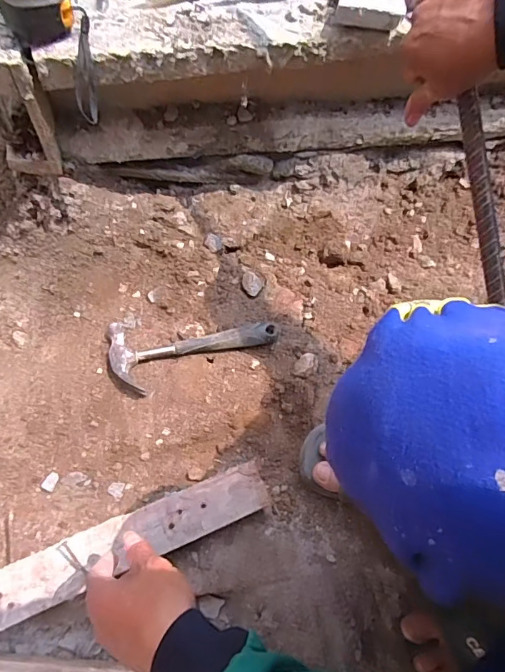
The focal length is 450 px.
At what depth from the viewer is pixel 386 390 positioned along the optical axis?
20.6 centimetres

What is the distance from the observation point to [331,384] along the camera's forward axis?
2.203 feet

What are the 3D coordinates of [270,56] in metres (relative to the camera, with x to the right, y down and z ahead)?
(0.023, -0.361, 0.601)

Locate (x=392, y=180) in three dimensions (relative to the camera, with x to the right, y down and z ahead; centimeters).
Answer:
(25.2, -27.9, 83.4)

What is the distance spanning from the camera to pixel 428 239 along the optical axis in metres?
0.82

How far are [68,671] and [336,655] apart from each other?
31.4 cm

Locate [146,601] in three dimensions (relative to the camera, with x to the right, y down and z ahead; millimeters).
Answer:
(-78, 197, 328)

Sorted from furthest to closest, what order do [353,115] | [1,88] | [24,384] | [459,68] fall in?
[353,115]
[24,384]
[1,88]
[459,68]

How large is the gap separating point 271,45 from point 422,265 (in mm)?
415

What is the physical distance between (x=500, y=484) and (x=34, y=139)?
0.68 m

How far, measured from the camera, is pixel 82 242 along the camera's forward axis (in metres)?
0.69

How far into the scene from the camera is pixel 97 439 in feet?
1.99

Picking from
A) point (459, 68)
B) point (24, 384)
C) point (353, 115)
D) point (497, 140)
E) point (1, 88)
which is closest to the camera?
point (459, 68)

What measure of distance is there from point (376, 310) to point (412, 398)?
1.857ft

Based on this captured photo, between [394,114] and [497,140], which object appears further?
[497,140]

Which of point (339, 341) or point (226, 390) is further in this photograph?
point (339, 341)

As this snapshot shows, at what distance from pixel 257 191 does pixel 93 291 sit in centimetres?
32.4

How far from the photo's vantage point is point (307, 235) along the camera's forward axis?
792 millimetres

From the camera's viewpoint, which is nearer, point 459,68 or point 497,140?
point 459,68

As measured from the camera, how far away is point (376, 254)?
31.01 inches

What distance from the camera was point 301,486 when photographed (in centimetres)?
59.6

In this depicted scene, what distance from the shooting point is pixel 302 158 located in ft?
2.54

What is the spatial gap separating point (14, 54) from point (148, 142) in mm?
209
